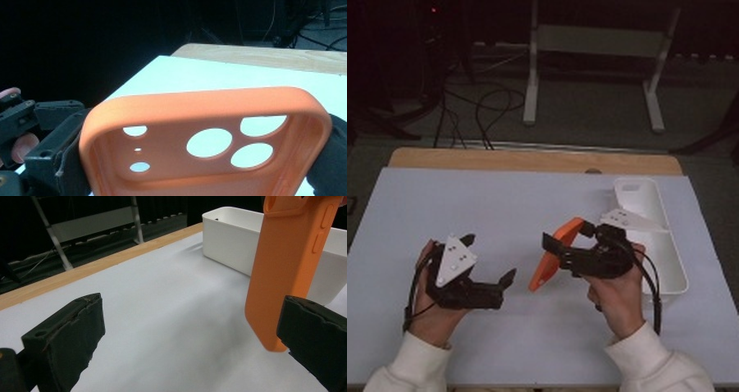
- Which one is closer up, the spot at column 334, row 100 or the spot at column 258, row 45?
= spot at column 334, row 100
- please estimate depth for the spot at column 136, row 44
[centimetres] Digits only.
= 135.0
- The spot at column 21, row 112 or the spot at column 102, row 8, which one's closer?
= spot at column 21, row 112
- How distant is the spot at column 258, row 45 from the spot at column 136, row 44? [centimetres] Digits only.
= 82.6
